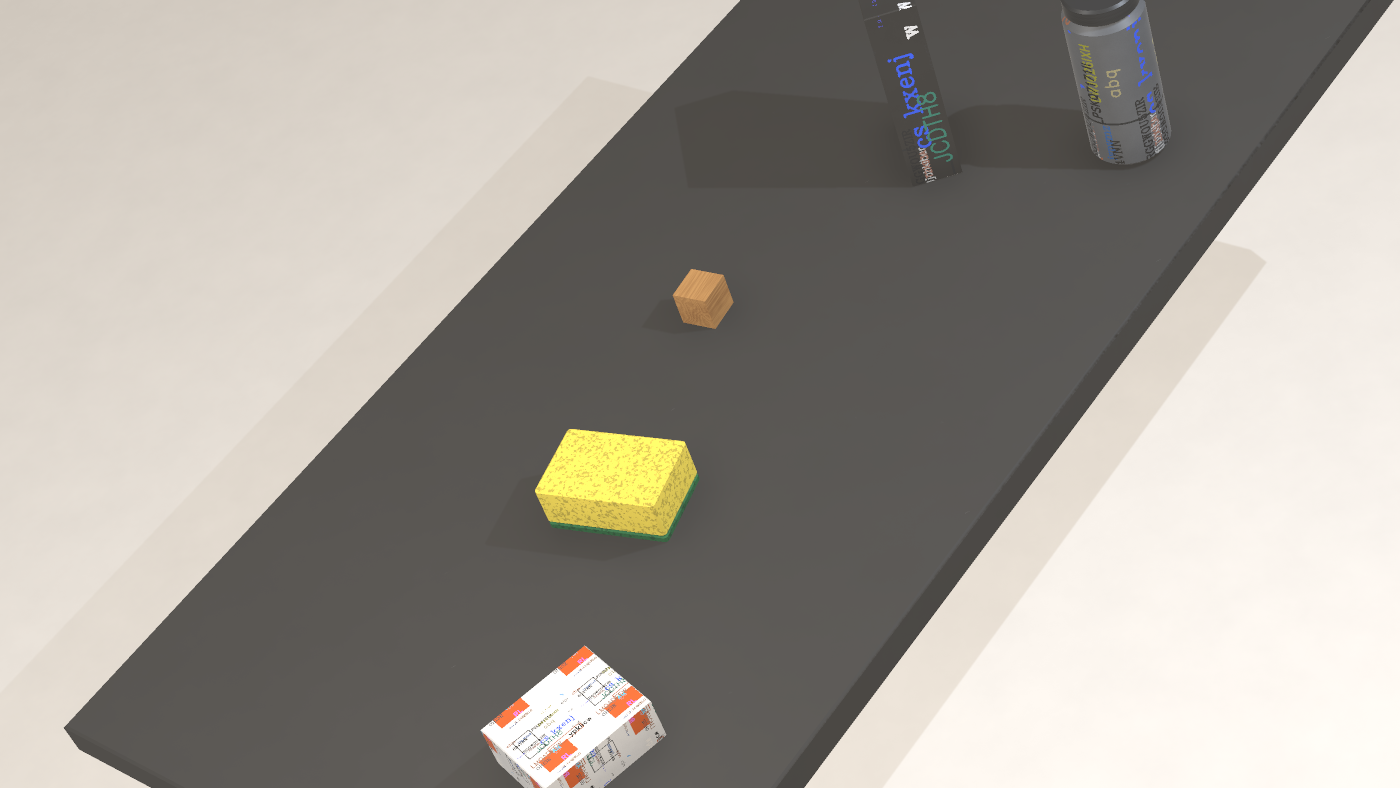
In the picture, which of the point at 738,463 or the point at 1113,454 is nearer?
the point at 738,463

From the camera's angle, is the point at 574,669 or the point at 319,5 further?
the point at 319,5

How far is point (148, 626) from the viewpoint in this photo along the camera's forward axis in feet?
9.46

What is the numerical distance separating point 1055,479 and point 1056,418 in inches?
31.55

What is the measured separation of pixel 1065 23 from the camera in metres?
1.97

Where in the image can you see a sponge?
(618,485)

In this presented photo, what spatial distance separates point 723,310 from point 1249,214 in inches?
39.39

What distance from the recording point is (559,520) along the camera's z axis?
75.86 inches

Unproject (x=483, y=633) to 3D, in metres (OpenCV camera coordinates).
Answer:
(-0.151, 0.167, 1.885)

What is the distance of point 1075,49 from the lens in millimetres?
1971

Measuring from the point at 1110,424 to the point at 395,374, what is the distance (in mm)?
885

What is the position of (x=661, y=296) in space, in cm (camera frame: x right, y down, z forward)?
(-3.0, -7.5, 208.2)

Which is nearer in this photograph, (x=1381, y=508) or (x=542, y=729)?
(x=542, y=729)

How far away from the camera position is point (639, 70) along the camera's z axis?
333.7 cm

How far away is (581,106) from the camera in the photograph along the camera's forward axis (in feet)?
10.89

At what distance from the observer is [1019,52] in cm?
216.9

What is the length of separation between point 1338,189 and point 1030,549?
1.833 feet

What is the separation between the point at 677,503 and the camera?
190.3 cm
